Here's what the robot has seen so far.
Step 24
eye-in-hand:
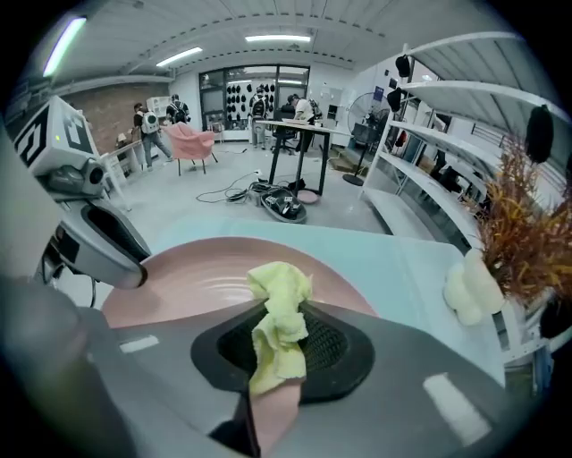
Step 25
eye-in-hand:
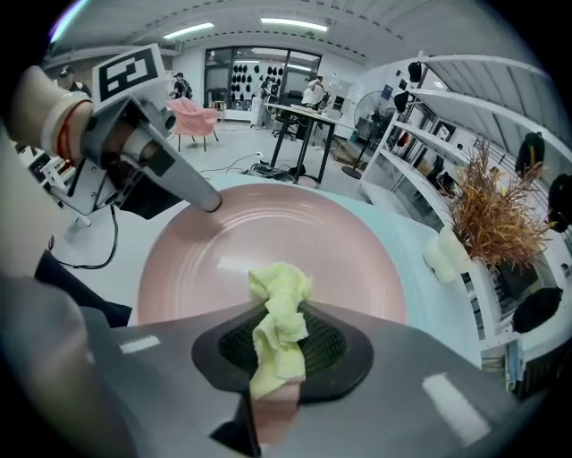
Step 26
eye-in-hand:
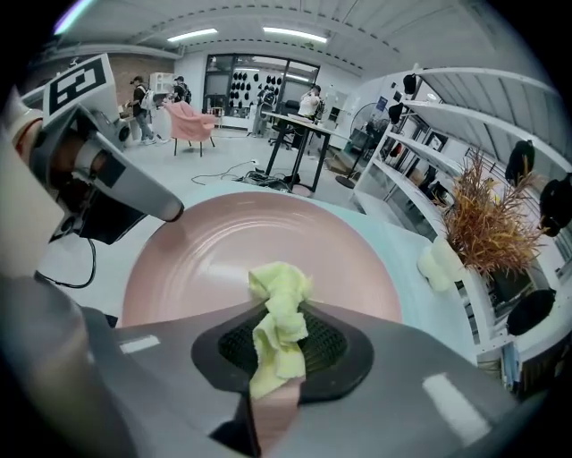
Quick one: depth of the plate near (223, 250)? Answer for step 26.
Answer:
14 cm
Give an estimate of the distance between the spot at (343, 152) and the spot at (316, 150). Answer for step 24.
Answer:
89 cm
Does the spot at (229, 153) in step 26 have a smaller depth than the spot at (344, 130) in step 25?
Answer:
yep
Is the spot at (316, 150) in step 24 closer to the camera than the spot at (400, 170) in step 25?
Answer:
nope
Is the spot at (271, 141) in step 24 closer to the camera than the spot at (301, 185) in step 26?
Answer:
nope
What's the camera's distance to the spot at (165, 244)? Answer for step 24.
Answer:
15 cm
